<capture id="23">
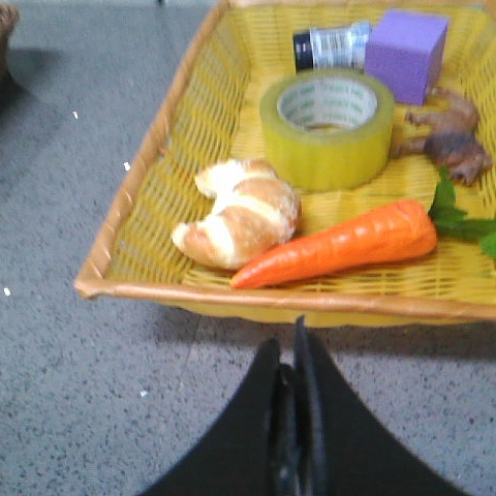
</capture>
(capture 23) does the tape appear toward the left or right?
Right.
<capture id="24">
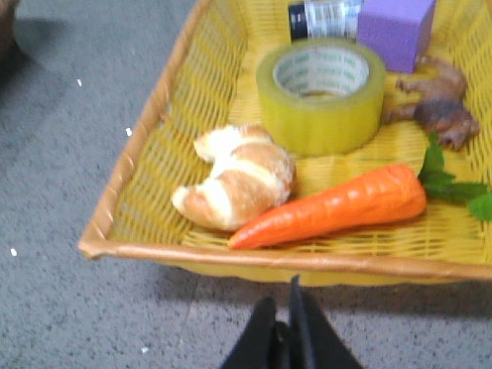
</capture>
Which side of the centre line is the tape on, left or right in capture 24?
Right.
